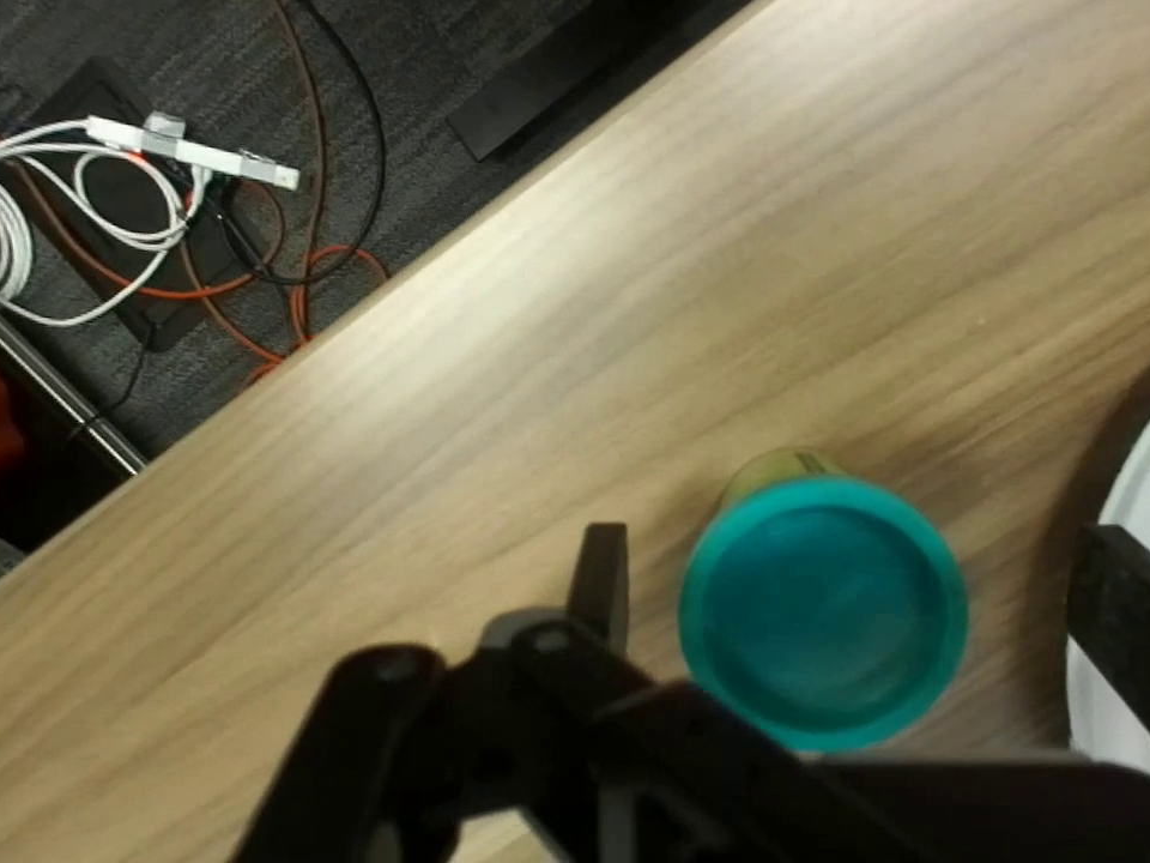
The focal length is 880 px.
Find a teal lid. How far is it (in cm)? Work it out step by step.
Pixel: (823, 611)
Endpoints: (698, 538), (949, 683)
Size in the image = √((949 − 698)² + (683 − 538)²) = 290 px
Actual size ≈ 5.2 cm
Depth = focal length × actual size ÷ size in the image = 880 × 5.2 ÷ 290 = 15.8 cm
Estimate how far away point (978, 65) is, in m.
0.18
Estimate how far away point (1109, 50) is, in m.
0.18
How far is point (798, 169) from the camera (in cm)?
19.0
